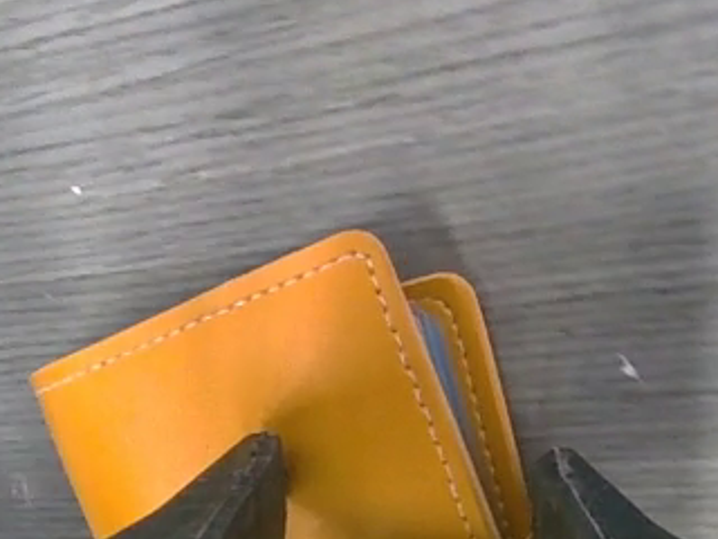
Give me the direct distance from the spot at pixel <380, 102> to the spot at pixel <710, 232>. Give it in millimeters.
53
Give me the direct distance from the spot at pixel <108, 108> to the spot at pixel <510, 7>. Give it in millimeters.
70
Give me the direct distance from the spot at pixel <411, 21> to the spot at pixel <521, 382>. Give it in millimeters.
57
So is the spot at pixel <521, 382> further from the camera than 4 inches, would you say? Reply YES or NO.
YES
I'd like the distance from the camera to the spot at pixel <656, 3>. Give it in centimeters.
13.2
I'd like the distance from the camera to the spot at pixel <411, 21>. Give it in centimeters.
14.6
